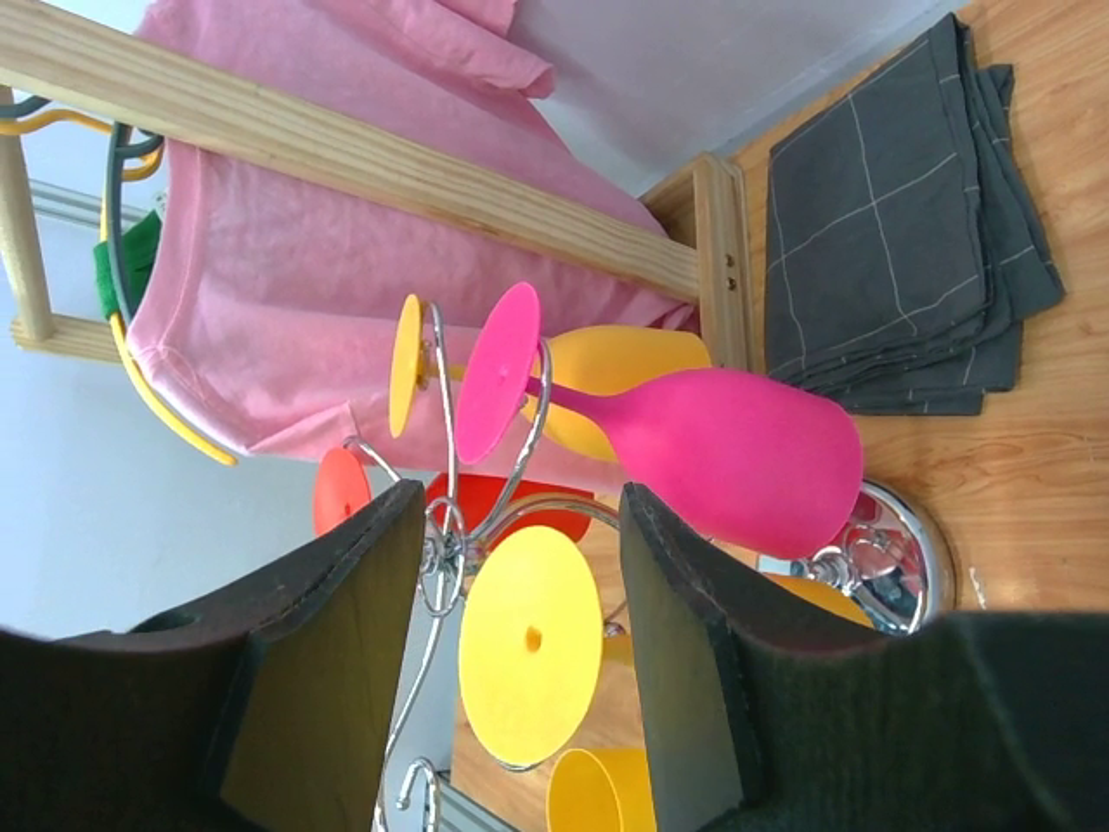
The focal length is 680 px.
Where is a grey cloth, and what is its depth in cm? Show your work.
Position in the image: (910, 267)
Opposite edges: (914, 40), (914, 413)
Size in pixels = 413 - 40 = 373 px
Actual size: about 27.2 cm
Distance = focal length * actual size / size in pixels = 680 * 27.2 / 373 = 49.6 cm
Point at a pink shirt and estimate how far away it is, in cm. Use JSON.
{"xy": [264, 328], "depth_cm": 40.6}
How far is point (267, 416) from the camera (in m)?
0.40
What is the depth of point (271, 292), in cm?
41.8
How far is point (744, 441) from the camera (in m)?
0.28
